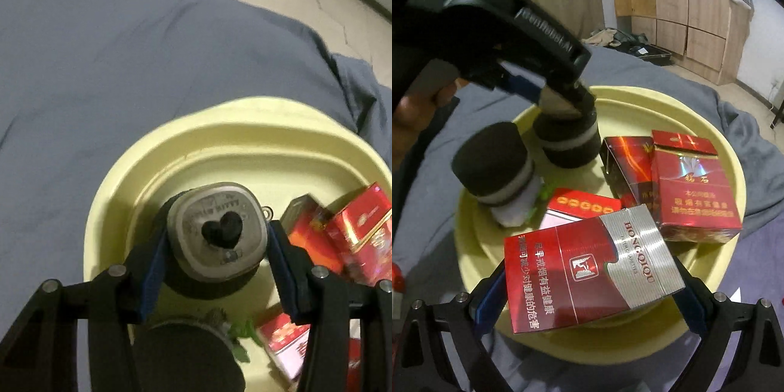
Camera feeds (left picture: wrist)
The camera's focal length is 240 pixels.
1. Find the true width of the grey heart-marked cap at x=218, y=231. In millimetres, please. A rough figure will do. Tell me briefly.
43mm or so.
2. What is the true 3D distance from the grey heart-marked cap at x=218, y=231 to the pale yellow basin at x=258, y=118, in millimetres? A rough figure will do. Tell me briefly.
About 86mm apart.
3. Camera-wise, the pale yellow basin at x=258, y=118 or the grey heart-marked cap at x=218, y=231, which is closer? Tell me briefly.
The closer one is the grey heart-marked cap.
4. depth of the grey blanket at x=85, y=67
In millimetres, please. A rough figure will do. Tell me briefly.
It's roughly 178mm from the lens.
